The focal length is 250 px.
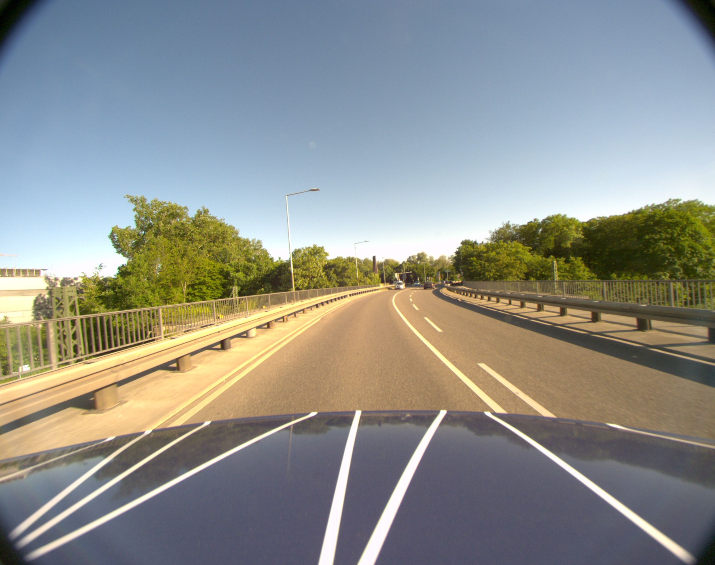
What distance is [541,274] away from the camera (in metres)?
52.3

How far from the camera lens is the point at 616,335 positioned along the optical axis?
6.45 metres

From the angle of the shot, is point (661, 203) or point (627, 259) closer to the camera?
point (627, 259)

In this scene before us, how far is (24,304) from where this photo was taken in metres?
66.5

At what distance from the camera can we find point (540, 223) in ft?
218

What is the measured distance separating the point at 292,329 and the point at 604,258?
7758cm

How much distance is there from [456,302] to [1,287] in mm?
106139

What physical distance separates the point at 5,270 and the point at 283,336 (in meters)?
109

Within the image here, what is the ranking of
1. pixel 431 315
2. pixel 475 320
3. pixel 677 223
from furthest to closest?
1. pixel 677 223
2. pixel 431 315
3. pixel 475 320

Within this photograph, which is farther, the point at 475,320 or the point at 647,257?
the point at 647,257

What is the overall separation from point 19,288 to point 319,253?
274 feet

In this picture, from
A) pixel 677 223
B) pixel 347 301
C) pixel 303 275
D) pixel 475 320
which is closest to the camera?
pixel 475 320

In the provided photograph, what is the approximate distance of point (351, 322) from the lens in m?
10.7

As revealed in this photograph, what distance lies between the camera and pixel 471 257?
198 ft

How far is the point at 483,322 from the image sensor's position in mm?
9663

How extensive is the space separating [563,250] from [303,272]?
221ft

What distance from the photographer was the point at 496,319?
34.1 ft

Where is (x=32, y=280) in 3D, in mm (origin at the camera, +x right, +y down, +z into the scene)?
(-88491, -1223, 68013)

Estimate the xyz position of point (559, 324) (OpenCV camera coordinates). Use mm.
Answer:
(6629, 1289, 8284)

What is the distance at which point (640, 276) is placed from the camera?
5040 cm

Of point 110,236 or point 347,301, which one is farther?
point 110,236

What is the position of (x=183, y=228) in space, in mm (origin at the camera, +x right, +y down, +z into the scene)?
(-41325, -13220, 58975)

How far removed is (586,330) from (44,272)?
119 m
